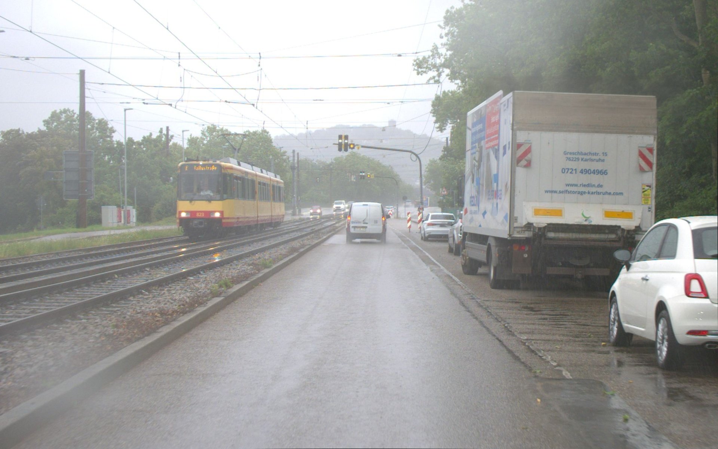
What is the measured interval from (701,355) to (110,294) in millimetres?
12558

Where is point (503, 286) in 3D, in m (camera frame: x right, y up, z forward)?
(2.85, -1.27, 24.78)

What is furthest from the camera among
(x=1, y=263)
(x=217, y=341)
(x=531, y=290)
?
(x=1, y=263)

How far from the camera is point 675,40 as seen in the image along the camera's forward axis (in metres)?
38.4

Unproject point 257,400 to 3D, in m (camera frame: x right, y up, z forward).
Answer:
(-0.77, -1.41, 10.04)

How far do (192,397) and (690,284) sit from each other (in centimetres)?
498

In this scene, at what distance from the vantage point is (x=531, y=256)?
2251 centimetres

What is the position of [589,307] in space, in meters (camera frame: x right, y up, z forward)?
(4.01, -1.50, 22.05)

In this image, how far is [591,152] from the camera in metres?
22.2

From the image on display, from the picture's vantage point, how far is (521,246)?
22.3m

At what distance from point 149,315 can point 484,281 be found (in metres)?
11.7

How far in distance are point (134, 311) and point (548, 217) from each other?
784 cm

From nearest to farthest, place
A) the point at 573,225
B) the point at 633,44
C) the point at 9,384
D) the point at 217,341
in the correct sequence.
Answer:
the point at 9,384 → the point at 217,341 → the point at 573,225 → the point at 633,44

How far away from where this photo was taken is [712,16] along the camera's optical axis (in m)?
33.3

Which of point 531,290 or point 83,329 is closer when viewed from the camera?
point 83,329

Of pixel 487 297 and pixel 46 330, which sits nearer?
pixel 46 330

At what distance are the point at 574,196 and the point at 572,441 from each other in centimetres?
418

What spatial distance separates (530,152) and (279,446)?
14727 mm

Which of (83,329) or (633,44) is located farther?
(633,44)

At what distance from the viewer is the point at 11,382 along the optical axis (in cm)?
1060

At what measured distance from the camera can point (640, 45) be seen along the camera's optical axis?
126 ft

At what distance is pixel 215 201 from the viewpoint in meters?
57.5

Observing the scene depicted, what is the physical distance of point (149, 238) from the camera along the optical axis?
177 feet
